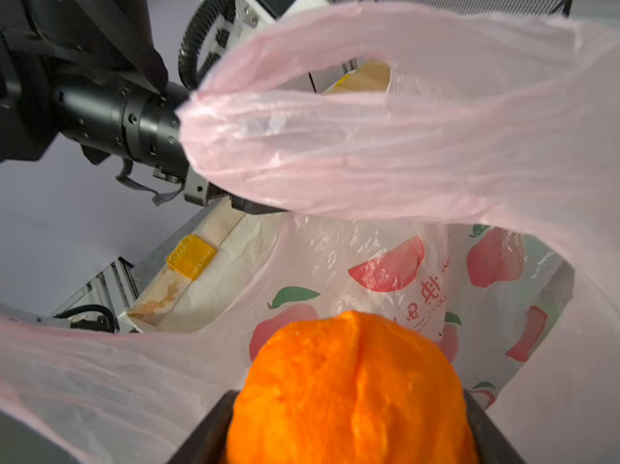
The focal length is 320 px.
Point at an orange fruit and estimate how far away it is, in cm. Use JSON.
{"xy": [351, 439], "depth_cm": 6.0}
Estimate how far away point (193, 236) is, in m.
0.35
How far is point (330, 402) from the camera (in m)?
0.06
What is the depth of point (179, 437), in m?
0.17
